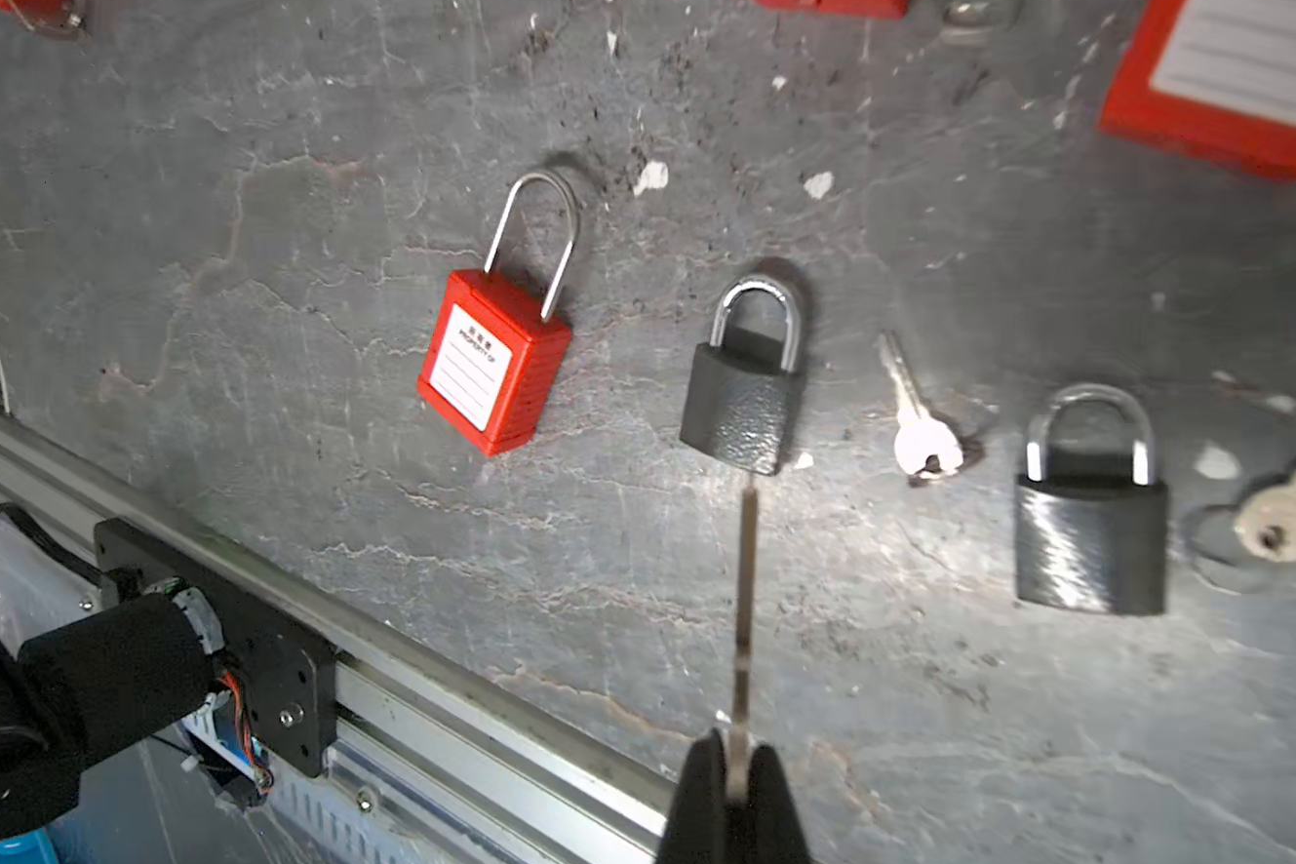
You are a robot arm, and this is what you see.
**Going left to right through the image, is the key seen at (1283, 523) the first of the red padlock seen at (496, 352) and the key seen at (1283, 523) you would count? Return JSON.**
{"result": "no"}

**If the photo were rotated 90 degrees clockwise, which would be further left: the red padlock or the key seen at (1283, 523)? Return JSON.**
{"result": "the key"}

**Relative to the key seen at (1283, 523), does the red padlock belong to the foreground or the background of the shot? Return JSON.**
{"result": "the background"}

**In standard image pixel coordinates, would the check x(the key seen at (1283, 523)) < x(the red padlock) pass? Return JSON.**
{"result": "no"}

